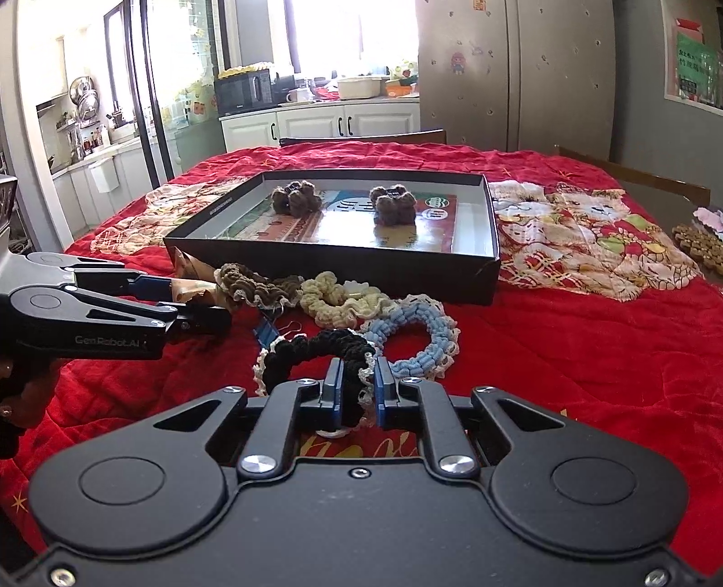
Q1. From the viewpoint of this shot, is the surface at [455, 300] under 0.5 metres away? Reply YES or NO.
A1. YES

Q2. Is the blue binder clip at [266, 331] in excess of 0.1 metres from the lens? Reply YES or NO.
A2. YES

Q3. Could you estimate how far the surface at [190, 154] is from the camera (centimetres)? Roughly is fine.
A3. Somewhere near 199 centimetres.

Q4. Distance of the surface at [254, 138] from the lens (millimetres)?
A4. 1984 millimetres, roughly.

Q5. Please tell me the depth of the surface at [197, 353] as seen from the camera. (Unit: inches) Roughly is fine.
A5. 9 inches.

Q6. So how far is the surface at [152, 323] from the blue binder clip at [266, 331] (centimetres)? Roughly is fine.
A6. Approximately 9 centimetres.

